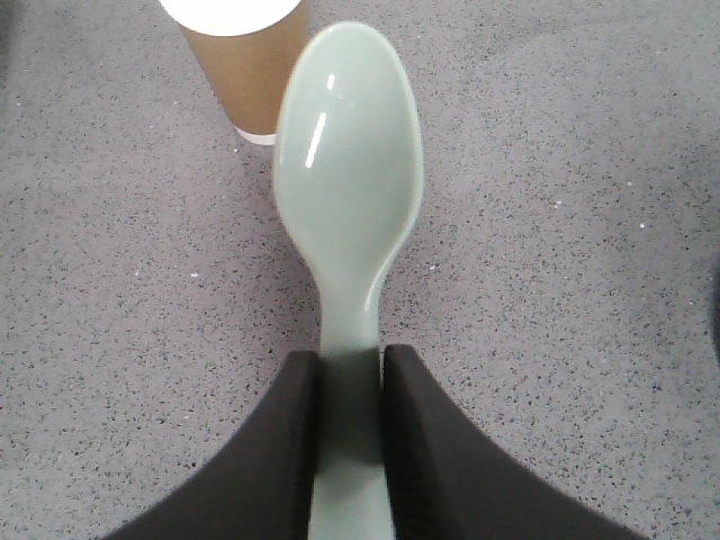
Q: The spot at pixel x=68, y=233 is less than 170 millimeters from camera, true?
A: No.
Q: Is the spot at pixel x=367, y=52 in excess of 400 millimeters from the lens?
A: No.
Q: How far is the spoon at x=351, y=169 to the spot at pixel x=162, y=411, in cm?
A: About 25.8 centimeters.
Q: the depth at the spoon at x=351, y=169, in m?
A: About 0.153 meters.
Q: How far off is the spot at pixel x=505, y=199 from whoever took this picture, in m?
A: About 0.396 meters.
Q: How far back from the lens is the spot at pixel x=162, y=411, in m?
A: About 0.348 meters.
